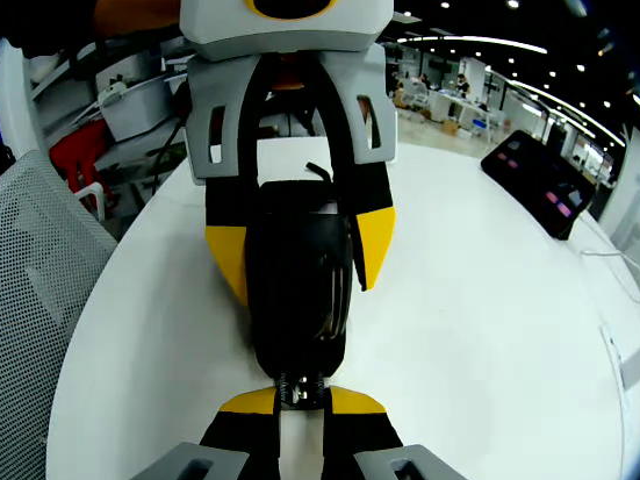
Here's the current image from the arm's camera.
- Which has the larger depth value, the spot at pixel x=208, y=334 or the case located at x=300, y=273?
- The spot at pixel x=208, y=334.
- Estimate the real-world distance between the spot at pixel x=412, y=134 and the case located at x=300, y=273. A rough figure will do.
- 332 cm.
- Calculate the distance from the spot at pixel x=443, y=429 to the spot at pixel x=110, y=400. A rough figure will do.
- 22 cm.
- Work out how far the spot at pixel x=412, y=134 is from the camera's viewpoint. A rough figure will do.
- 284 cm.
- Determine whether the blade located at x=300, y=387 is positioned farther from the camera than the spot at pixel x=135, y=190. Write 1 for yes and 0 for no.
- 0
- Quick one: depth of the spot at pixel x=389, y=413? A rough figure will do.
- 11 cm.
